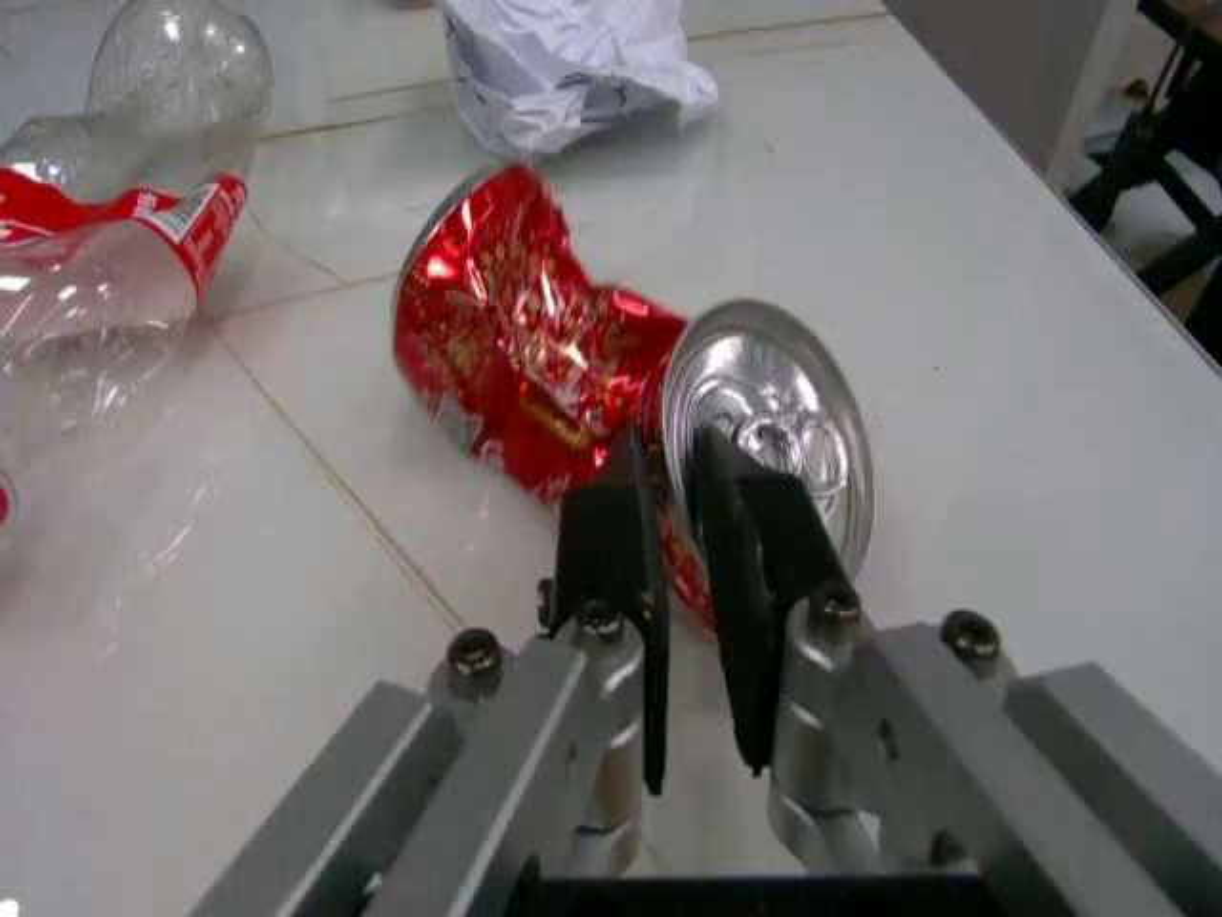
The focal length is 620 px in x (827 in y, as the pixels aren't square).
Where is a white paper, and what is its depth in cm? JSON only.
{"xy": [548, 71], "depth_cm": 26.0}
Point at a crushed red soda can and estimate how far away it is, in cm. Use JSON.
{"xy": [531, 362], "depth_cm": 15.4}
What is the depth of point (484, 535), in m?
0.162
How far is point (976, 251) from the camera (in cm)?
22.8
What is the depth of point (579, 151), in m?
0.286
